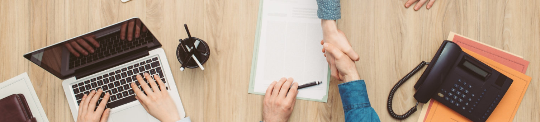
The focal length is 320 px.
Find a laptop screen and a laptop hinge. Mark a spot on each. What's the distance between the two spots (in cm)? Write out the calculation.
Laptop screen: pixel (95, 49), depth ≈ 87.7 cm
Laptop hinge: pixel (111, 62), depth ≈ 92.1 cm
Offset across the image ≈ 4.3 cm
Depth offset = 92.1 − 87.7 = 4.4 cm
Straight-line distance = √(offset across the image² + depth offset²) = √(4.3² + 4.4²) = 6.2 cm
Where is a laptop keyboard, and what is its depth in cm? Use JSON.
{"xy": [120, 82], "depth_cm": 92.9}
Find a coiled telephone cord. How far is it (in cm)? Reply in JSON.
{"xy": [396, 89], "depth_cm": 90.7}
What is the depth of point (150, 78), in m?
0.92
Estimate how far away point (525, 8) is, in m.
0.93
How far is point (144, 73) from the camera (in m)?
0.92
